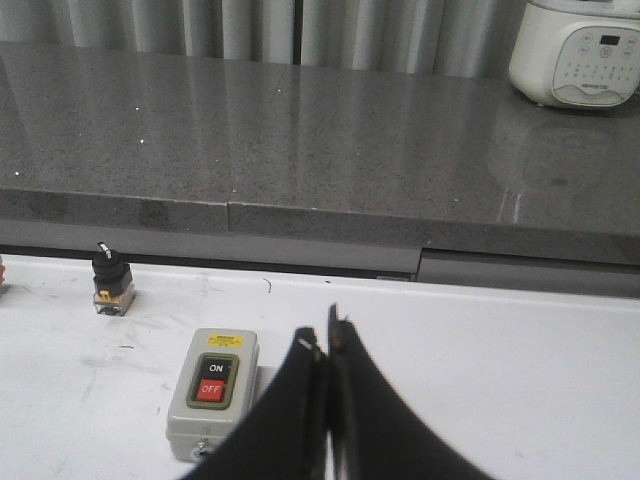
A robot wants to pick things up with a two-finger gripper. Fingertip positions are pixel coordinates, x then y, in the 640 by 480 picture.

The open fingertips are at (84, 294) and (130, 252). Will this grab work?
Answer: Yes

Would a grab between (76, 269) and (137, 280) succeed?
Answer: Yes

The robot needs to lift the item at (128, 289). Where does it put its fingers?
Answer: [[90, 286], [130, 259]]

